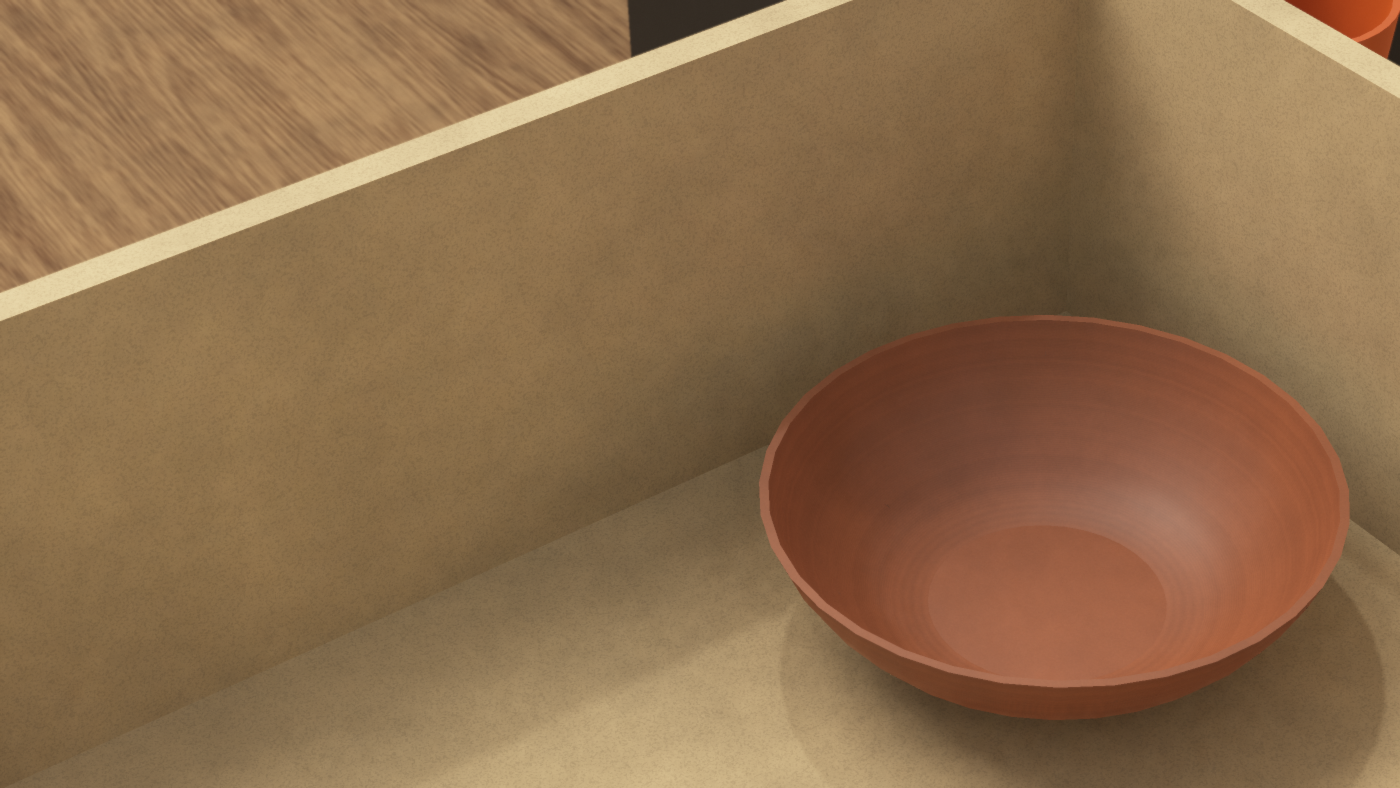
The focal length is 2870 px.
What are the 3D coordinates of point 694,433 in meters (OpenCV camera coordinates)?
(-0.002, 0.014, 1.001)

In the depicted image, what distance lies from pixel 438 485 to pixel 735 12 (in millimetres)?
1364

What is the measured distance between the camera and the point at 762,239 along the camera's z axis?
973 mm

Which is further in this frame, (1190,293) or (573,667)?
(1190,293)

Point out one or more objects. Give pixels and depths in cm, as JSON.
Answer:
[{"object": "bowl", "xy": [1054, 513], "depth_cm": 98.1}]

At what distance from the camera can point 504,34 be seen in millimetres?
2813

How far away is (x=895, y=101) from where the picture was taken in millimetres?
976

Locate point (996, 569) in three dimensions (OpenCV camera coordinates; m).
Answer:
(0.099, 0.059, 0.961)

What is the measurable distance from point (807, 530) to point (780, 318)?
9.1 cm

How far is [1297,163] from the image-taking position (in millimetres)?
932

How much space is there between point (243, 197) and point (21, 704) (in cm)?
174.3

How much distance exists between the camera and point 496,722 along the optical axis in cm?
91.8

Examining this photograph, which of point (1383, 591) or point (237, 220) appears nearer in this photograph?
point (237, 220)

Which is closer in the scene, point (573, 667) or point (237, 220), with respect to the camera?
point (237, 220)

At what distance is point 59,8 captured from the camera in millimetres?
2893

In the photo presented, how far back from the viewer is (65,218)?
258.6cm

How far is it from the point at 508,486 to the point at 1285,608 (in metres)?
0.258

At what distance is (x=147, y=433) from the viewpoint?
0.867 metres
